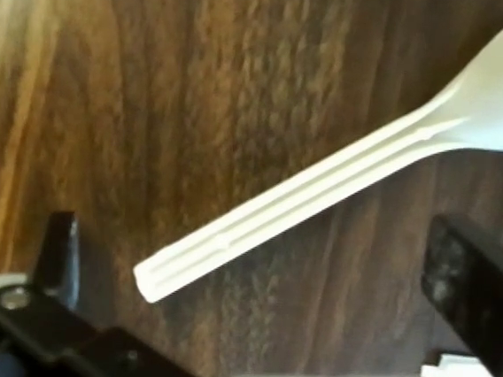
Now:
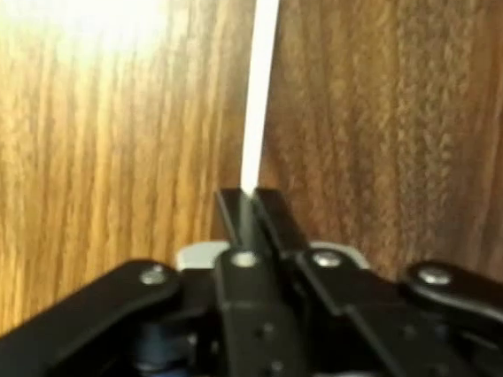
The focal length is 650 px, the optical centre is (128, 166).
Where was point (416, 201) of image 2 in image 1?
[237, 351]
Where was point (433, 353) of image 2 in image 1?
on the gripper
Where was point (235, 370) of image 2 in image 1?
on the gripper
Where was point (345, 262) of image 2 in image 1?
on the gripper
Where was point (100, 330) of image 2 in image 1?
on the gripper
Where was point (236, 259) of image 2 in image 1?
on the gripper
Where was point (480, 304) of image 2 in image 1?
on the gripper
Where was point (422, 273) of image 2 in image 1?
on the gripper
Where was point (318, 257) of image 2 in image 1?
on the gripper
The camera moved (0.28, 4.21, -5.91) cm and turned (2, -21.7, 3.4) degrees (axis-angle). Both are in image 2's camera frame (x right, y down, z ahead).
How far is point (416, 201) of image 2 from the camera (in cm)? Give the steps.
In image 1: (237, 351)
Lens distortion: small
Corrected for the turn = (237, 351) rotated by (-2, 21.7, -3.4) degrees = (540, 391)
Parallax in y = 391 - 201 = 190 px
Pixels from centre = 391 - 166 = 225 px
Depth = (focal length × move down - pixels from centre × move ahead) / parallax = (650 × 4.21 - 225 × (-5.91)) / 190 = (2736.5 - (-1329.75)) / 190 = 4066.25 / 190 = 21.4 cm
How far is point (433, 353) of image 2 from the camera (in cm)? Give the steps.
In image 1: it moves with the camera, so can't triangulate
Estimated depth ≈ 9.2 cm
